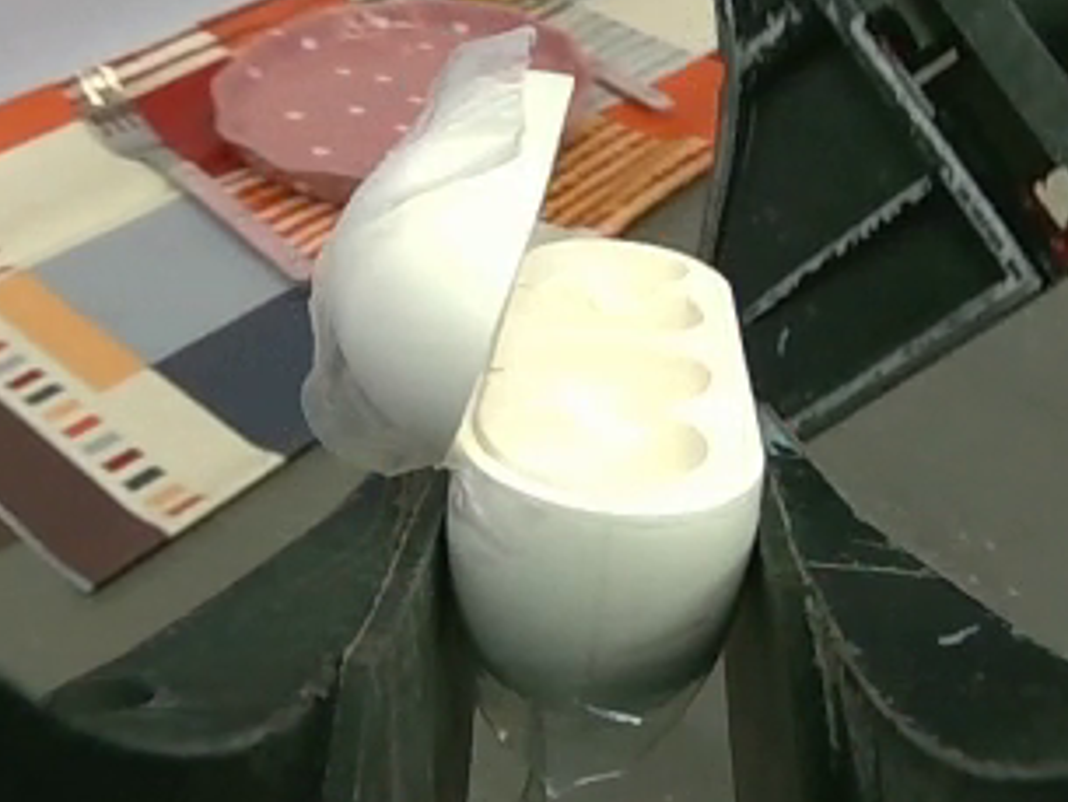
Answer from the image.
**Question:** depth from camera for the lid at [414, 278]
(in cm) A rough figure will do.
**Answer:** 10 cm.

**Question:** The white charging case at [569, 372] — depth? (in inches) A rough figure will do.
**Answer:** 5 in from the camera.

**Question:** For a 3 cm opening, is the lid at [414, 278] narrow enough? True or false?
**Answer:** True

